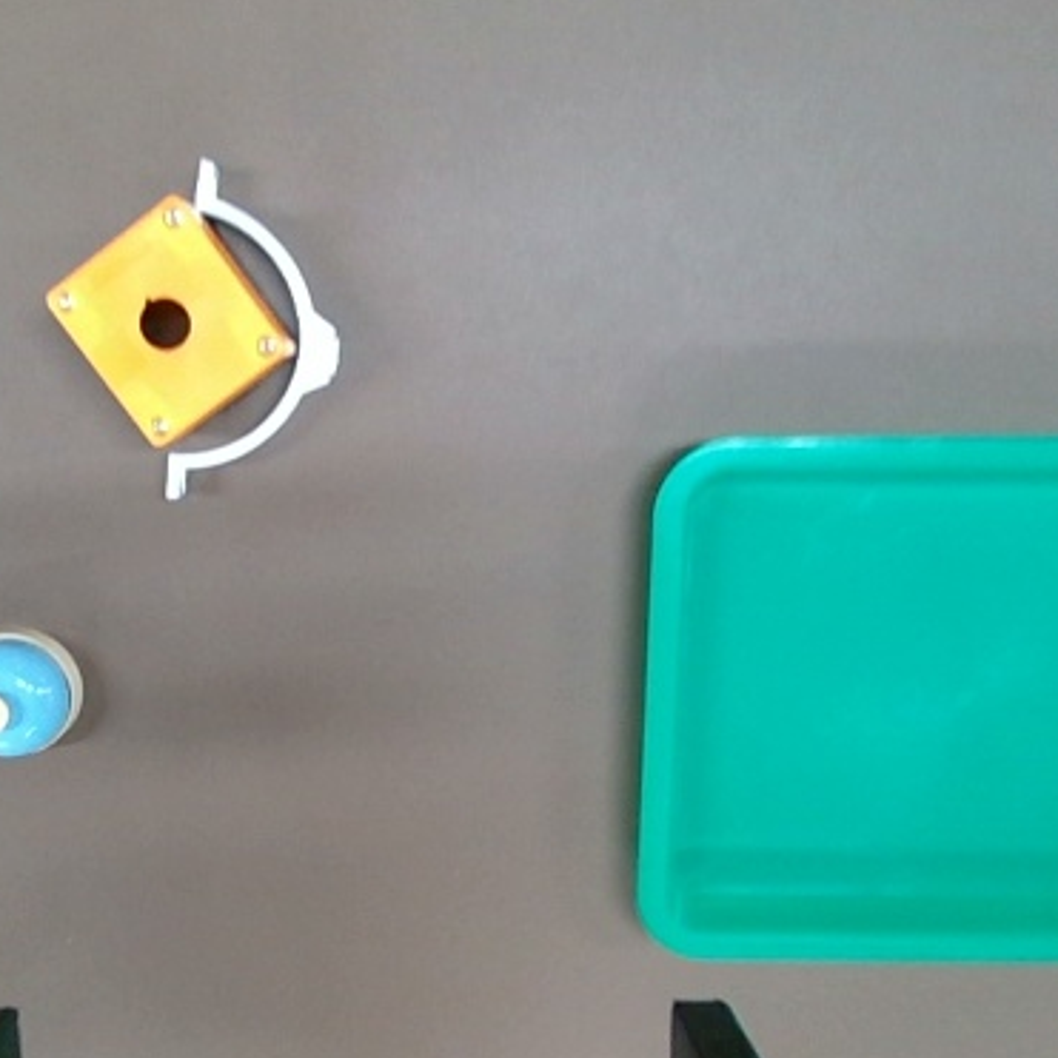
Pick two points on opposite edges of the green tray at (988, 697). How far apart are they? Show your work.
Physical size: about 26.1 cm
Opposite edges: (982, 440), (982, 959)
Size in the image = 959 - 440 = 519 px
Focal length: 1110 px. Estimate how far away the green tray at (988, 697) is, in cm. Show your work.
Depth = focal length * physical size / size in the image = 1110 * 26.1 / 519 = 55.8 cm
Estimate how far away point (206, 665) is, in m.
0.562
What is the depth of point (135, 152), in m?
0.503
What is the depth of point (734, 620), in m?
0.545
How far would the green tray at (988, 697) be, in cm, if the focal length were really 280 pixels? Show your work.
Depth = focal length * physical size / size in the image = 280 * 26.1 / 519 = 14.1 cm
